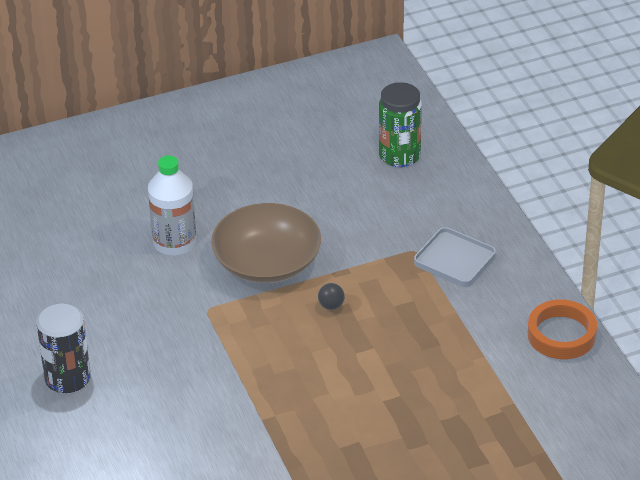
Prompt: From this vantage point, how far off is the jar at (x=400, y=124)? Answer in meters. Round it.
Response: roughly 3.4 meters

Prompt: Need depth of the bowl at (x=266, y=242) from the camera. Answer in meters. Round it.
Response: roughly 3.3 meters

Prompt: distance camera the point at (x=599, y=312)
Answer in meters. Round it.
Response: roughly 4.5 meters

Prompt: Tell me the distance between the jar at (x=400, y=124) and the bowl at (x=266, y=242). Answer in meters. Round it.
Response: roughly 0.3 meters

